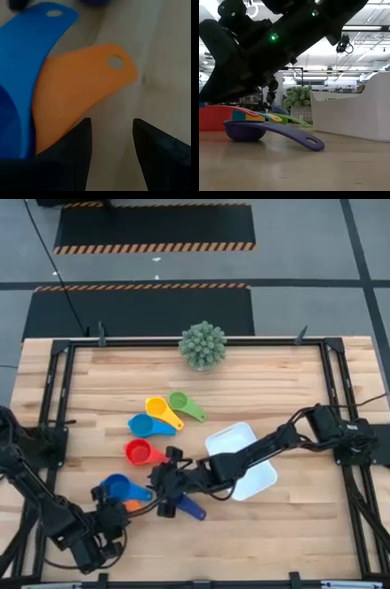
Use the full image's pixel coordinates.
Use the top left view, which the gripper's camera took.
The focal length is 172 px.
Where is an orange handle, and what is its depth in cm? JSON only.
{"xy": [87, 79], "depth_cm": 9.7}
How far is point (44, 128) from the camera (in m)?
0.087
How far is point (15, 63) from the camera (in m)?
0.093
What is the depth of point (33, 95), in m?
0.090
